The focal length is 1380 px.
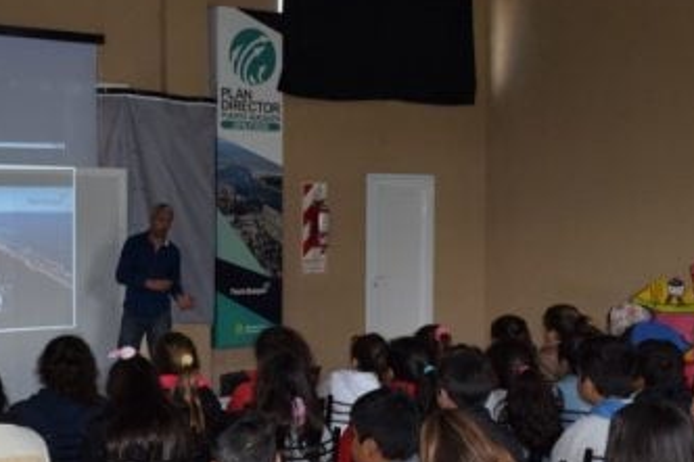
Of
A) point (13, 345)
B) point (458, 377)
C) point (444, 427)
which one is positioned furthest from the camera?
point (13, 345)

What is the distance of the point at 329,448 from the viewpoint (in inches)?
169

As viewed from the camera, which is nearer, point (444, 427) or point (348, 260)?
point (444, 427)

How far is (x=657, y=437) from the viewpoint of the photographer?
2.79m

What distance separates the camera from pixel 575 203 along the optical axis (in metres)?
10.7

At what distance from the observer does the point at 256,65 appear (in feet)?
33.2

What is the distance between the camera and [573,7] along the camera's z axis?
10.7 m

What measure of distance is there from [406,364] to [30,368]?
13.6ft

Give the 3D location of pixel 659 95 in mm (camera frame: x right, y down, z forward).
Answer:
(2243, -968, 10162)

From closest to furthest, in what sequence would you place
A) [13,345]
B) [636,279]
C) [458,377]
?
[458,377]
[13,345]
[636,279]

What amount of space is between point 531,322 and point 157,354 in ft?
22.3

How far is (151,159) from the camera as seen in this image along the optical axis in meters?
9.46

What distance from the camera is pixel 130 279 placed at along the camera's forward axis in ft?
28.6

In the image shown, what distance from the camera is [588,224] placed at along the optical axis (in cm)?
1064

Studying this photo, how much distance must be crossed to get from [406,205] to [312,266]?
1.06 metres

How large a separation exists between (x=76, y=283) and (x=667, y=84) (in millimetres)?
4429

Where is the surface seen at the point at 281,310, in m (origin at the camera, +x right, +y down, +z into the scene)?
(-0.49, 0.59, 10.29)

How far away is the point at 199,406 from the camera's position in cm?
423

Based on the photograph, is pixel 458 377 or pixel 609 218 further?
pixel 609 218

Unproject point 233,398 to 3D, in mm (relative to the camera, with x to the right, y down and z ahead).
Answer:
(-418, 613, 5033)

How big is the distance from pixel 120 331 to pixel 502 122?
12.9 feet

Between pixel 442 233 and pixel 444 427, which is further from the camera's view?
pixel 442 233

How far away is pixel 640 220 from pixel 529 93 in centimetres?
149
